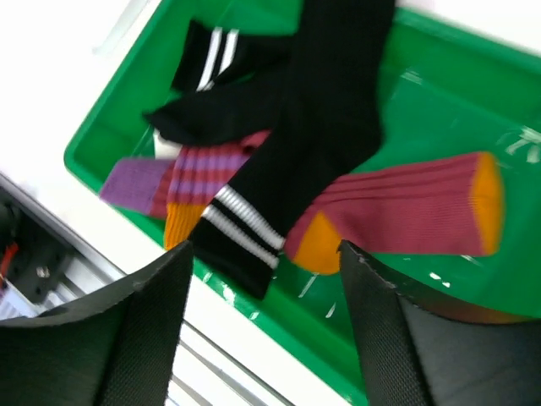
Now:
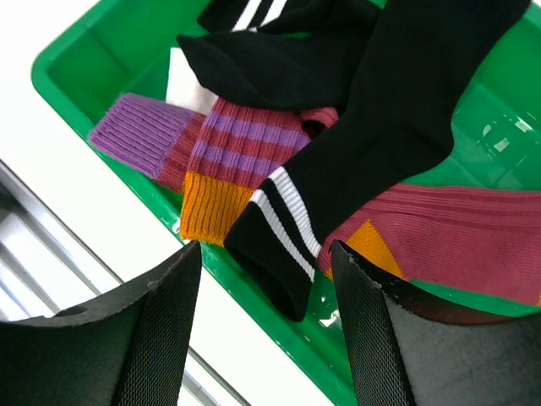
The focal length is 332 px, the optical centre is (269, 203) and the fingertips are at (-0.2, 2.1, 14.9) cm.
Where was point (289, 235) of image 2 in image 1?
[244, 235]
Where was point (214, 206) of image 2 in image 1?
[189, 224]
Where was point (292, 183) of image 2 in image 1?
[238, 195]
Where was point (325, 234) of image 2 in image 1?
[286, 230]
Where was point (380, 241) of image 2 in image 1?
[332, 226]
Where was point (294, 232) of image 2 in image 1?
[249, 232]
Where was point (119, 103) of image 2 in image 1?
[115, 168]
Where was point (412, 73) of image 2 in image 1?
[330, 82]
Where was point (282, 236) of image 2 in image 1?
[236, 237]
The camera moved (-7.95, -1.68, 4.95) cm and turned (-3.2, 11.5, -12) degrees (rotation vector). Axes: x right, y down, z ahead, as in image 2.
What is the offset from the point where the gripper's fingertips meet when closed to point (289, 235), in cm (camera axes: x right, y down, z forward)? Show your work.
In image 1: (244, 235)
Lens distortion: small
Without the rotation = (244, 235) rotated by (3.2, -11.5, 12) degrees = (171, 204)
Disparity in x = 171 - 289 = -118 px
Pixels from centre = 171 - 269 = -98 px
Depth = (focal length * move right - pixels from centre * move ahead) / disparity = (332 * (-7.95) - (-98) * 4.95) / (-118) = (-2639.4 - (-485.1)) / (-118) = -2154.3 / (-118) = 18.3 cm
Right of the camera = (x - centre x) * depth / focal length = (289 - 269) * 18.3 / 332 = 1.1 cm
Down from the camera = (y - centre y) * depth / focal length = (235 - 203) * 18.3 / 332 = 1.8 cm
From the fingertips = (right, down, depth) - fingertips = (1.1, 1.8, 18.3) - (-0.2, 2.1, 14.9) = (1.3, -0.3, 3.4) cm
If I closed now, would that point be between the fingertips? no
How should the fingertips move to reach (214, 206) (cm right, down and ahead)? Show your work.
In image 1: (189, 224)
Lens distortion: small
Without the rotation = (189, 224) rotated by (3.2, -11.5, 12) degrees = (114, 181)
Disparity in x = 114 - 214 = -100 px
Pixels from centre = 114 - 269 = -155 px
Depth = (focal length * move right - pixels from centre * move ahead) / disparity = (332 * (-7.95) - (-155) * 4.95) / (-100) = (-2639.4 - (-767.25)) / (-100) = -1872.15 / (-100) = 18.7 cm
Right of the camera = (x - centre x) * depth / focal length = (214 - 269) * 18.7 / 332 = -3.1 cm
Down from the camera = (y - centre y) * depth / focal length = (206 - 203) * 18.7 / 332 = 0.2 cm
From the fingertips = (right, down, depth) - fingertips = (-3.1, 0.2, 18.7) - (-0.2, 2.1, 14.9) = (-2.9, -1.9, 3.8) cm
If I closed now, would that point be between the fingertips? no
